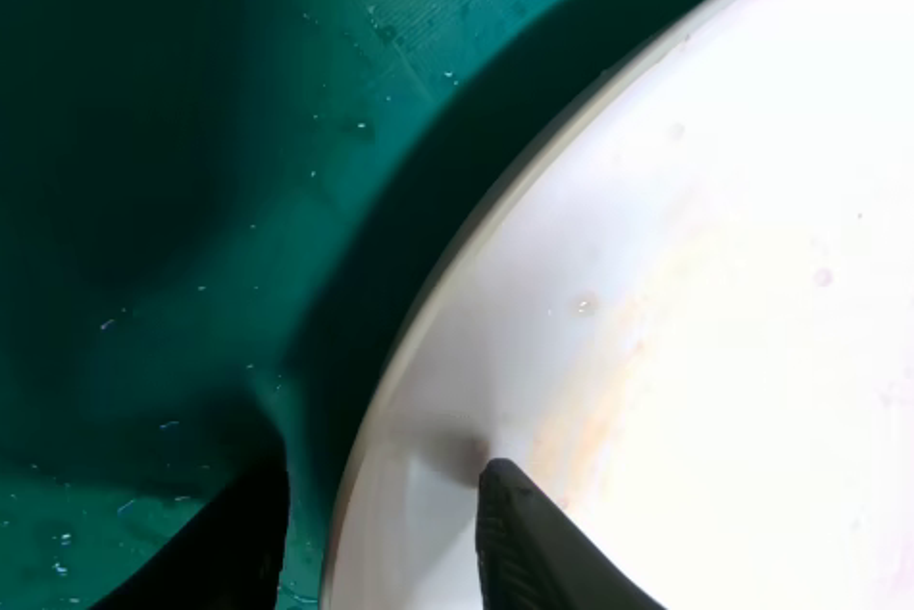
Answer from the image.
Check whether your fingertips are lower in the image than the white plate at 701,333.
yes

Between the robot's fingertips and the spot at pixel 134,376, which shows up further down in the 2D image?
the robot's fingertips

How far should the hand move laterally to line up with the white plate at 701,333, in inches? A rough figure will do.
right: 2 in

